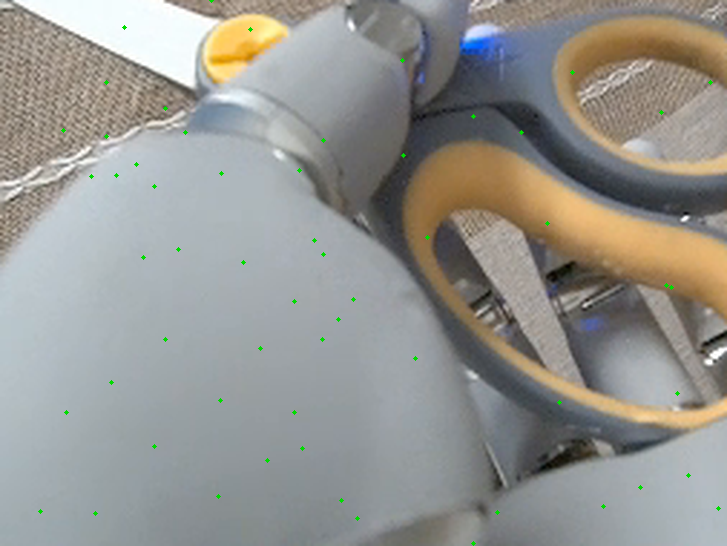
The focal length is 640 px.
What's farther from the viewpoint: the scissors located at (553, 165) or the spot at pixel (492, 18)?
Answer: the spot at pixel (492, 18)
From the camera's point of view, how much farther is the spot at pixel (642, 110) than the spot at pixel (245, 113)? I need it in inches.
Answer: 19 in
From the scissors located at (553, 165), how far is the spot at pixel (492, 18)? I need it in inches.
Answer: 19 in
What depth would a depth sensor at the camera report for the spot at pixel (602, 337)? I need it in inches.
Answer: 4 in
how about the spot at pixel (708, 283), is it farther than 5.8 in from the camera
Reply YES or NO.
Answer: NO
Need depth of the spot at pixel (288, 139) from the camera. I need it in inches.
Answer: 3 in
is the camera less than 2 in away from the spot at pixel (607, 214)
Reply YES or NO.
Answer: NO
